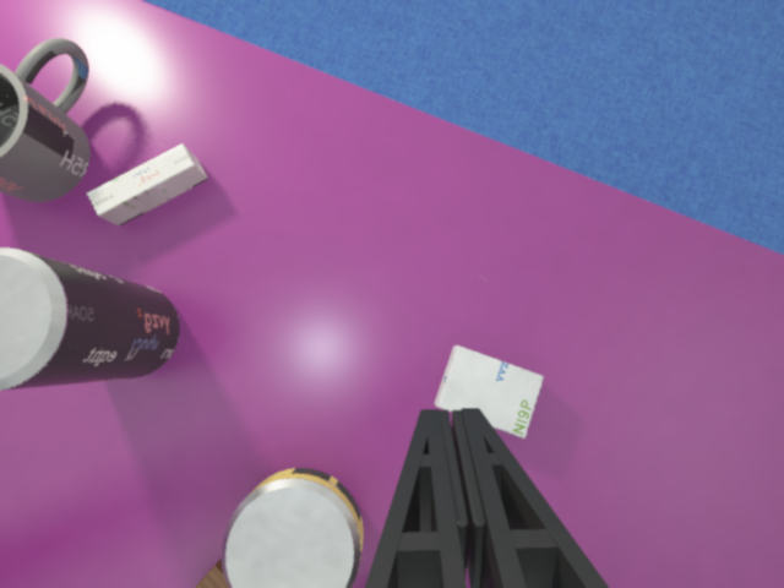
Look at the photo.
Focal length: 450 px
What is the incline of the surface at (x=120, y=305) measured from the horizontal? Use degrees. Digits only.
90

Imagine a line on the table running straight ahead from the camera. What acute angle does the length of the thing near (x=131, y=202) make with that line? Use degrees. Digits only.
58

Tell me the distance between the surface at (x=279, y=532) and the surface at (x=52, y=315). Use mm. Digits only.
174

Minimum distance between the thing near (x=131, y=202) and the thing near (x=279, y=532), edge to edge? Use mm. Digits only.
211

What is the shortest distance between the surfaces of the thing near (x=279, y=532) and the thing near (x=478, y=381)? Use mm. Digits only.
82

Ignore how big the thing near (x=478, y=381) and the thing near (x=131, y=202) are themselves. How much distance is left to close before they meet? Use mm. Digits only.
220

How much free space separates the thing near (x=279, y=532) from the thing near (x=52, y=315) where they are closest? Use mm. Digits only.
106

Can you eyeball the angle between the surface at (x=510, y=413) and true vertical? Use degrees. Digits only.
90

